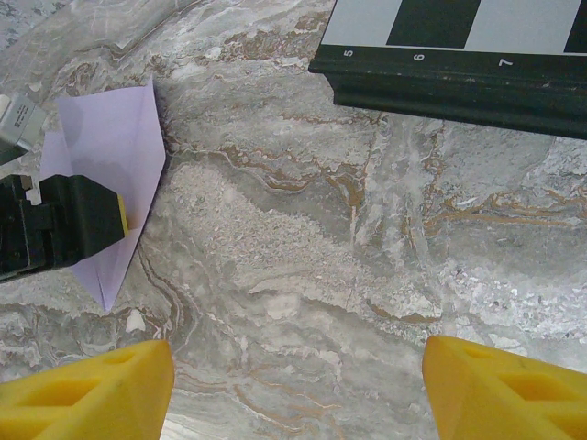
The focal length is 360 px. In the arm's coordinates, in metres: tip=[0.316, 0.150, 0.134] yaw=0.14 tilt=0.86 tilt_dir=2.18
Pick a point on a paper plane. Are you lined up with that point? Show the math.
Paper plane: pixel (115, 151)
Going straight down, the gripper lands at: (400, 340)
Offset right in the image ~ -0.247 m
Offset up in the image ~ 0.173 m
Image right, in the arm's axes = (cos(yaw), sin(yaw)) = (cos(0.14), sin(0.14)) = (0.990, 0.140)
Image up, in the arm's axes = (-sin(yaw), cos(yaw)) = (-0.140, 0.990)
Move = offset right * image right + offset up * image up = -0.247 * (0.990, 0.140) + 0.173 * (-0.140, 0.990) = (-0.269, 0.137) m
New position = tip + move = (0.316, 0.150) + (-0.269, 0.137) = (0.047, 0.287) m
Distance to move = sqrt((-0.269)**2 + 0.137**2) = 0.302 m
Lined up (within 0.02 m)? 0.302 >= 0.02, so no
